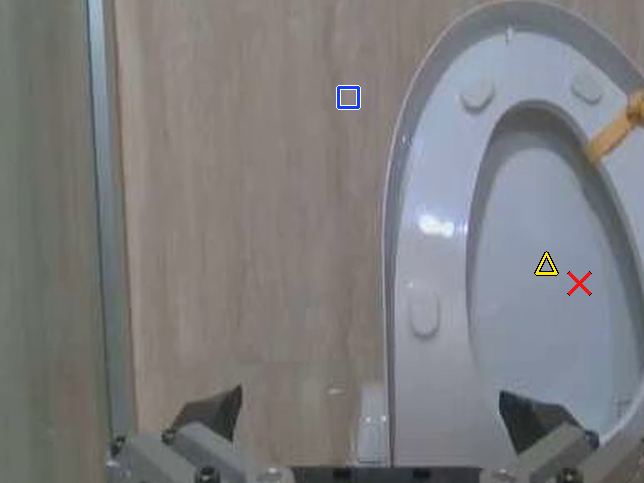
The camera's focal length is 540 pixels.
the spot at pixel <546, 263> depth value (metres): 0.630
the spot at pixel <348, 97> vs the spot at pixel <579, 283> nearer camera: spot at pixel <579, 283>
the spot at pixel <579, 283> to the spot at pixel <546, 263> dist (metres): 0.042
